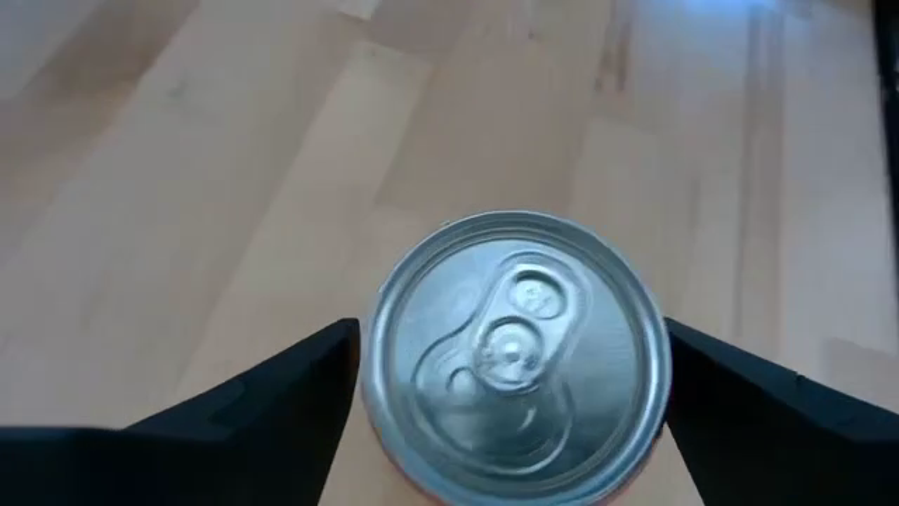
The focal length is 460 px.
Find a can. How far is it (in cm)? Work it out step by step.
Location: (516, 352)
Endpoints: (364, 357), (669, 357)
Size in the image = 669 − 364 = 305 px
Real size ≈ 5.8 cm
Distance = focal length × real size / size in the image = 460 × 5.8 / 305 = 8.7 cm
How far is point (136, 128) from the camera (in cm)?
22.0
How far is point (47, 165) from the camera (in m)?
0.208
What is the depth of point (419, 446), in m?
0.083
